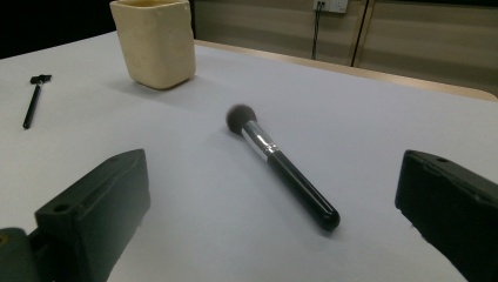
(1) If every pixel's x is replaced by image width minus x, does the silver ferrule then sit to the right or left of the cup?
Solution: left
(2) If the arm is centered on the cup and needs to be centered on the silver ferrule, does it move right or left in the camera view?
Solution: right
